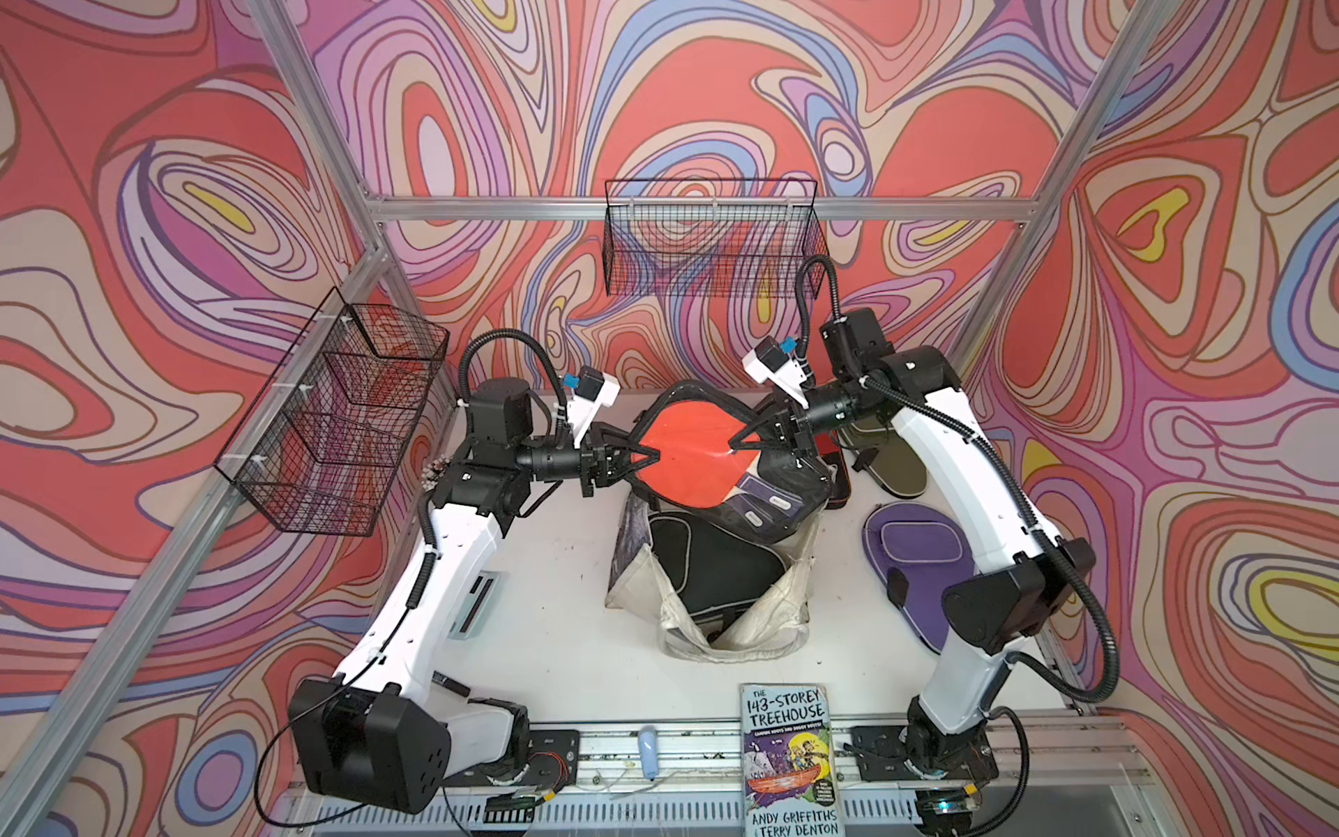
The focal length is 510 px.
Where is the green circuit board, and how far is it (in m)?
(505, 808), 0.721 m
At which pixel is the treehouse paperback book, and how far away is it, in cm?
(788, 787), 70.2 cm
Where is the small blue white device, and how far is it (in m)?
(648, 735), 0.739 m
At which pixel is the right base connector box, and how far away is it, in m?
(942, 812), 0.715 m
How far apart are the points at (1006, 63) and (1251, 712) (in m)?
0.920
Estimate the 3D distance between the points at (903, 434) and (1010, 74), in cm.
66.3
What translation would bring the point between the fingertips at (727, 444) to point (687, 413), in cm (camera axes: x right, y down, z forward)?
-5.3, -3.9, -3.8
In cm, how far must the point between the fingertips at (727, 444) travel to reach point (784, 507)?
12.9
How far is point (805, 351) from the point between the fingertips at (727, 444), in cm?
15.6
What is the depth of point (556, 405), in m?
0.593
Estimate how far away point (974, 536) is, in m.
0.498
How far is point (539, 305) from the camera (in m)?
1.084
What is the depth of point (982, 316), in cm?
107.2
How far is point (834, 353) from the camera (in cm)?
62.1
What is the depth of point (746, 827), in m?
0.677
